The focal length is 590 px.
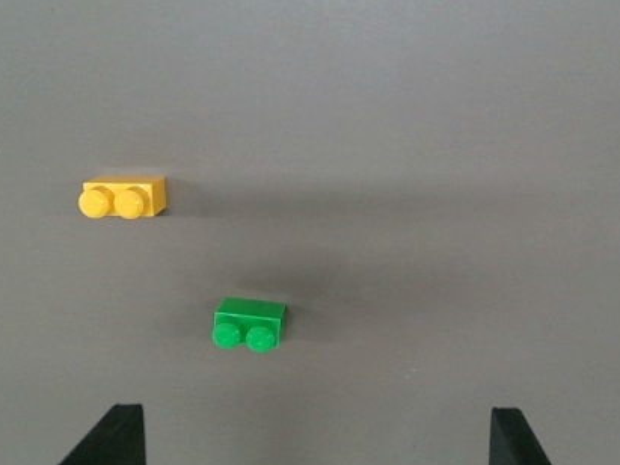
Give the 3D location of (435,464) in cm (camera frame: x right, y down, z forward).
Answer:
(13.7, 25.2, 64.1)

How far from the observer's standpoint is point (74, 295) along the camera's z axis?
613 millimetres

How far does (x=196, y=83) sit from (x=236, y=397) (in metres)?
0.325

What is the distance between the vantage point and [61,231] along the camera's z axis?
0.594m

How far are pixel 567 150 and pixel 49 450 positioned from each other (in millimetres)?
626

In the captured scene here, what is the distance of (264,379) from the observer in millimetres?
626

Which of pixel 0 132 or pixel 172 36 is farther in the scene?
pixel 0 132

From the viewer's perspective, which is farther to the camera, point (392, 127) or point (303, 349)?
point (303, 349)

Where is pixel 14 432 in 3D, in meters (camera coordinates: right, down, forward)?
(-0.315, 0.213, 0.663)

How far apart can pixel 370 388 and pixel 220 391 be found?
157 mm

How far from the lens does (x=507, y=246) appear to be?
565 mm

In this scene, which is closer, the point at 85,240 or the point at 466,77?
the point at 466,77

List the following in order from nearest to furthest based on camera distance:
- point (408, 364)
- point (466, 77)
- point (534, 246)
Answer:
point (466, 77) → point (534, 246) → point (408, 364)

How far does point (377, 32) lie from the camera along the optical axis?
51.7 centimetres

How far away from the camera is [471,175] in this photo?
1.798 feet

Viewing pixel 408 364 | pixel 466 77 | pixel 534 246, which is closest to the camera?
pixel 466 77

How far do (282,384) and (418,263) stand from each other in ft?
0.631

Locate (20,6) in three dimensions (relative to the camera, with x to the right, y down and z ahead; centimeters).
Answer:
(-26.0, -20.4, 53.4)

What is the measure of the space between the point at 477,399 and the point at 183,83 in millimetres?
435

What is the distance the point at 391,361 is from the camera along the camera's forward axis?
610 millimetres

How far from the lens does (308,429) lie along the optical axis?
640 millimetres

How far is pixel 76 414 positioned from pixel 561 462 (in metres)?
0.526

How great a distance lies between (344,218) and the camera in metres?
0.569
